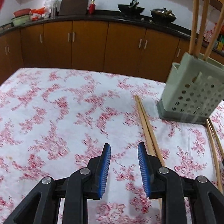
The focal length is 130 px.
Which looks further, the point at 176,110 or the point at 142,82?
the point at 142,82

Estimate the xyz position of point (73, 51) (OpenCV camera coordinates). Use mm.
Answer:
(-439, -665, 1258)

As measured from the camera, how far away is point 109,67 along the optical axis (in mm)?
1374

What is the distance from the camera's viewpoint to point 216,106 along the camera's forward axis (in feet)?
0.689

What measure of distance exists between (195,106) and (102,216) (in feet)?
0.815

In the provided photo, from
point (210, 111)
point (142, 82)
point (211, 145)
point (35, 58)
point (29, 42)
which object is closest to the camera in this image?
point (211, 145)

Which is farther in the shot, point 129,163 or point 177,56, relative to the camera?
point 177,56

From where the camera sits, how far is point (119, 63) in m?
1.331

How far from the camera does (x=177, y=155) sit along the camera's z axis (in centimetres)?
18.6

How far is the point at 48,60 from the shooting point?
1343 millimetres

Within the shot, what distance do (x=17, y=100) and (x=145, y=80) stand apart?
34.3cm

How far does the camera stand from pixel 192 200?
54 mm

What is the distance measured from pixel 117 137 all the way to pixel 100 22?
1.243m

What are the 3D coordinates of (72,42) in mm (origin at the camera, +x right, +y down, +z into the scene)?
(-438, -740, 1188)

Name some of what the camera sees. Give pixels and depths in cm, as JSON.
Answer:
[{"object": "holder", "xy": [196, 91], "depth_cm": 19.2}]

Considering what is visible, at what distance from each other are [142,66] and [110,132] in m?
1.285

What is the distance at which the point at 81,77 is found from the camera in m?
0.320

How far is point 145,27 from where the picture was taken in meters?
1.024
